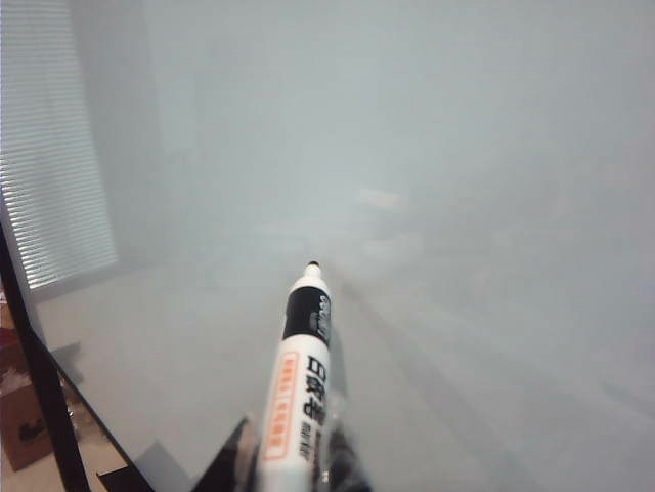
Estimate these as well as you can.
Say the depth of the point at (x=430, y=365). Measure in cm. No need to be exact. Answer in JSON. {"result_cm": 18}
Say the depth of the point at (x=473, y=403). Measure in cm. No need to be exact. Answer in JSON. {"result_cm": 17}
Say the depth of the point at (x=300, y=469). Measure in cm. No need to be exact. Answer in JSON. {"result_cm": 8}
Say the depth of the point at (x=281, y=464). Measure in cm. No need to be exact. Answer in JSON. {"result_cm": 8}
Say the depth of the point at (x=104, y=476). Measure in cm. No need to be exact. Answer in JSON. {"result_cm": 54}
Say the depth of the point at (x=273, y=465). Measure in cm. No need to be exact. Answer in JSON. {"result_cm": 8}
